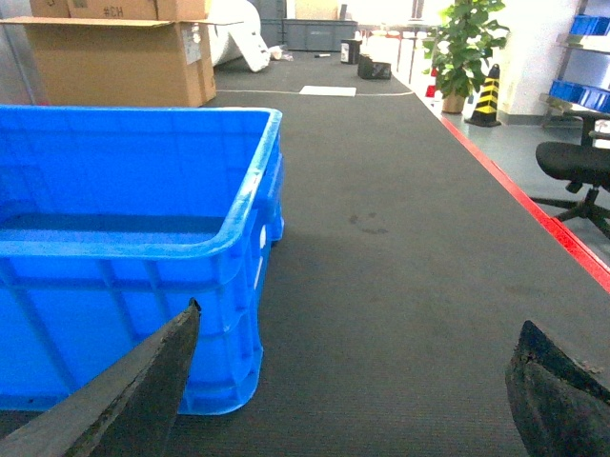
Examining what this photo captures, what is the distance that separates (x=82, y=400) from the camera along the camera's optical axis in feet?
0.228

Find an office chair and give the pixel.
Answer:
(577, 167)

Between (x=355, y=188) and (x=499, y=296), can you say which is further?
(x=355, y=188)

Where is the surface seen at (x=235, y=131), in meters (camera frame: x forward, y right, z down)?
(0.488, -0.097, -0.135)

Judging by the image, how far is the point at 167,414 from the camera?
8.6 centimetres

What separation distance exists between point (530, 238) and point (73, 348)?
0.570m

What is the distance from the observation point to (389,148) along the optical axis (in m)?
0.894

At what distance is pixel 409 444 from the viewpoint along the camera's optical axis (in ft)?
0.963

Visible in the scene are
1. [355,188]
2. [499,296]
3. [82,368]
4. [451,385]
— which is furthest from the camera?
[355,188]

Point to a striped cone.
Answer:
(488, 95)

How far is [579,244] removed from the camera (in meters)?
0.543

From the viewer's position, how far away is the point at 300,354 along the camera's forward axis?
36.5 centimetres

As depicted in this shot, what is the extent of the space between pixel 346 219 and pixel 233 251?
360 millimetres

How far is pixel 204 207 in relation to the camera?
21.55 inches

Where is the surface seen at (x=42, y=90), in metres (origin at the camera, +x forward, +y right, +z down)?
(1.236, -0.877, -0.479)

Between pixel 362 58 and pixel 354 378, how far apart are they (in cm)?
165.2

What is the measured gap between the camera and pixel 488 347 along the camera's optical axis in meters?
0.373

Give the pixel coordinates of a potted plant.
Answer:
[462, 43]

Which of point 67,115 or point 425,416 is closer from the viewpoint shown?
point 425,416

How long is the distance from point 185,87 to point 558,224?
99.2cm
